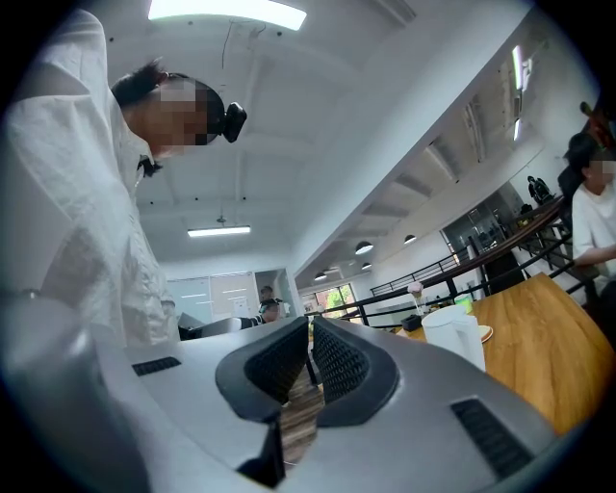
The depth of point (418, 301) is 0.88 m.
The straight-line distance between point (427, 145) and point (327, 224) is 1.82 m.
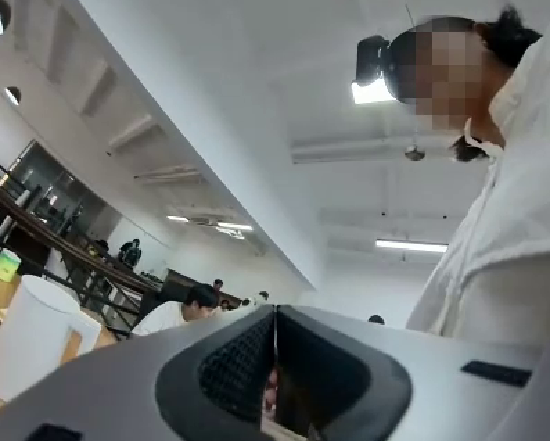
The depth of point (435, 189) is 2.66 m.
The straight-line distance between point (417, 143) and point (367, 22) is 1.51 m.
